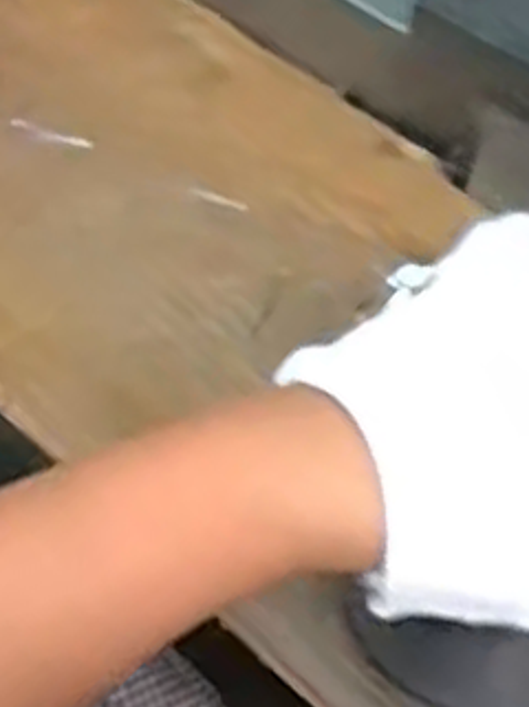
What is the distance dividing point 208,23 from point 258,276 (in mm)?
148

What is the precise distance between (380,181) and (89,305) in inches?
5.43

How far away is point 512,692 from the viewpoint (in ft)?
1.495

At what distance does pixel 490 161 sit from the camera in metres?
0.565

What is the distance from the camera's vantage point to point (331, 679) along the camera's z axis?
476 mm

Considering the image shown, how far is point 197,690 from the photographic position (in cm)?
84.9

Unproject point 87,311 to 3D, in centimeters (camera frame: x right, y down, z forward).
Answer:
(-6.9, -1.6, 54.4)

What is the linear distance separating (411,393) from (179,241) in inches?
8.44

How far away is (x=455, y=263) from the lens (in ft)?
1.332

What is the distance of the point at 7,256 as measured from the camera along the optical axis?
0.549m

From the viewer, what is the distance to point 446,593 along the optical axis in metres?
0.351

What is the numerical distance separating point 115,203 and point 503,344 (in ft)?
0.774

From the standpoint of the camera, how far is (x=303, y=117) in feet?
2.004

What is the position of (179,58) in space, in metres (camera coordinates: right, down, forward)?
(-0.039, -0.136, 0.632)

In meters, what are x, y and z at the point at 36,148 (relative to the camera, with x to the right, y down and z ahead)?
(-0.098, -0.088, 0.589)

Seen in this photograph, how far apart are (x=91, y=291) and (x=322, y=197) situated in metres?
0.110

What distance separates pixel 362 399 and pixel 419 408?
0.015m

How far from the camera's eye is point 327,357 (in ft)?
1.250
